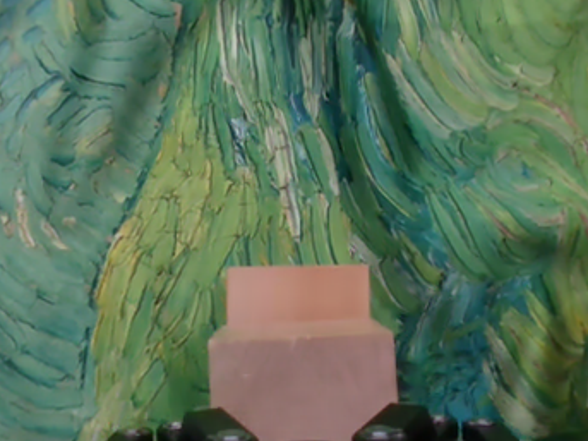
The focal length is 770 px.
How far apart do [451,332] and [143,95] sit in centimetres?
18.5

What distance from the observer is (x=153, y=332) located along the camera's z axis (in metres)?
0.367

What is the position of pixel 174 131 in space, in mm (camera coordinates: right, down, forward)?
(-58, -43, 374)

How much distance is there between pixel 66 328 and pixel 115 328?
2.3 centimetres

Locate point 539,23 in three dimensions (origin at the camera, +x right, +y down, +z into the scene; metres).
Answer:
(0.121, -0.098, 0.378)

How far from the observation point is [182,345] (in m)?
0.367

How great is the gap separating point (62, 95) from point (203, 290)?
115 millimetres

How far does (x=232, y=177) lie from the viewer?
37.3 cm

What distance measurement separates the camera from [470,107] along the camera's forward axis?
1.236ft

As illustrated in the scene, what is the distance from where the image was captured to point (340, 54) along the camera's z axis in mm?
360

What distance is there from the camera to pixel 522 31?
0.378 metres

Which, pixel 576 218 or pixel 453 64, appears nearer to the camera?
pixel 576 218

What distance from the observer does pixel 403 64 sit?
0.377 metres

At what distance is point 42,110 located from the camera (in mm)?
373

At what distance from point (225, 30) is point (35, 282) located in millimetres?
150

